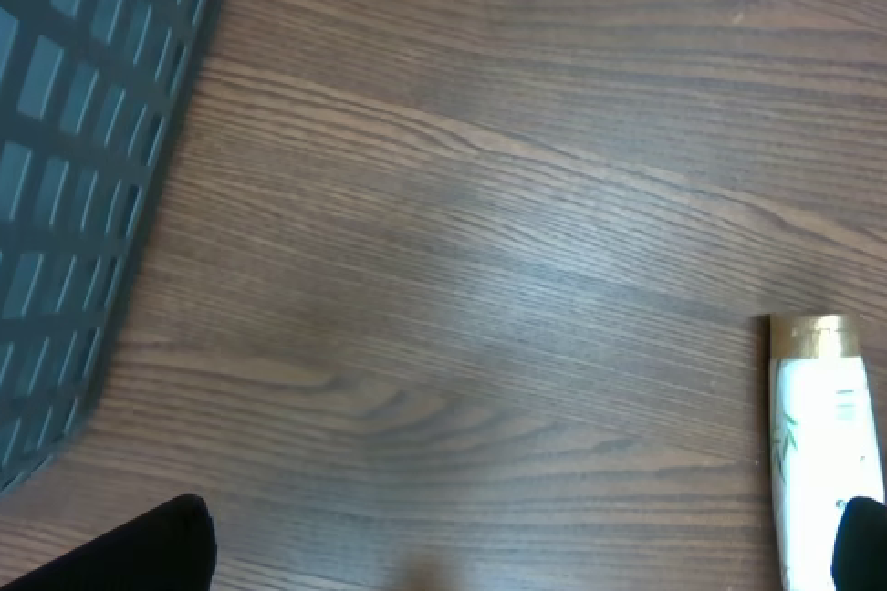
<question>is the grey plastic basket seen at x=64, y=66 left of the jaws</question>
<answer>yep</answer>
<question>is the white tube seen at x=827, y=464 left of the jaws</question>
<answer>nope</answer>
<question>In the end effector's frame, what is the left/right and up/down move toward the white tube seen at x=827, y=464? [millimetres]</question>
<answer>right: 176 millimetres, down: 145 millimetres</answer>
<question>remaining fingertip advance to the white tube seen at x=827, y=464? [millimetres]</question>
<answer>191 millimetres</answer>
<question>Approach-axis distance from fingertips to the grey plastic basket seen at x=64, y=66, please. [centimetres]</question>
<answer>14.8 centimetres</answer>
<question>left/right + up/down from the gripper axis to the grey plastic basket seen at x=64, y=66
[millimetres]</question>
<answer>left: 154 millimetres, up: 62 millimetres</answer>
